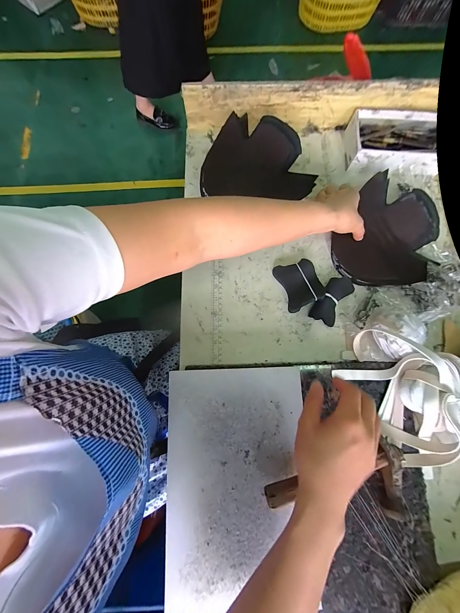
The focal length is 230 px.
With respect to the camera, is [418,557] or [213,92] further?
[213,92]

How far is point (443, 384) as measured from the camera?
33.1 centimetres

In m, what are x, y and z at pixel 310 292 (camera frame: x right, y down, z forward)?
(0.138, -0.025, 0.399)

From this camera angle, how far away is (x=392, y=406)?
363mm

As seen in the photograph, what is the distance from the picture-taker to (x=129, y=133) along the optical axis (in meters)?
1.456

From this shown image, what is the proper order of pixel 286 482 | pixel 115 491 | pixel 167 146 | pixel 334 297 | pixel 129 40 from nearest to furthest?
pixel 115 491
pixel 286 482
pixel 334 297
pixel 129 40
pixel 167 146

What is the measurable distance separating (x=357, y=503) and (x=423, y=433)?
144 millimetres

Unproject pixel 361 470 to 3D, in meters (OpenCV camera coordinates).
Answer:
(0.134, 0.167, 0.238)

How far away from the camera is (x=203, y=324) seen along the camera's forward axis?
0.415m

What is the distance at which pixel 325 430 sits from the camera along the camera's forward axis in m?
0.257

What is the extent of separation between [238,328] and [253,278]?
0.097m

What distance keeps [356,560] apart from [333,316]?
0.347m

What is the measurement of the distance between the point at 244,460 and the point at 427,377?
290mm

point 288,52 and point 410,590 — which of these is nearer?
point 410,590

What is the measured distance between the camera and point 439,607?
0.301 meters

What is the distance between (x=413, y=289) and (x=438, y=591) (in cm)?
43.0

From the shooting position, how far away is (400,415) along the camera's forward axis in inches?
14.10

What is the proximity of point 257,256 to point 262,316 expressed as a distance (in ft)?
0.371

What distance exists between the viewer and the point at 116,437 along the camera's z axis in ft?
0.678

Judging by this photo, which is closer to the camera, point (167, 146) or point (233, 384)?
point (233, 384)

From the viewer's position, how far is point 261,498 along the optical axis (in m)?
0.318

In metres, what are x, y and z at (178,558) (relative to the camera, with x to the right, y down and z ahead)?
(-0.067, 0.327, 0.302)

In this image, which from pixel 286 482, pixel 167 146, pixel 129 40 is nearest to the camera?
pixel 286 482
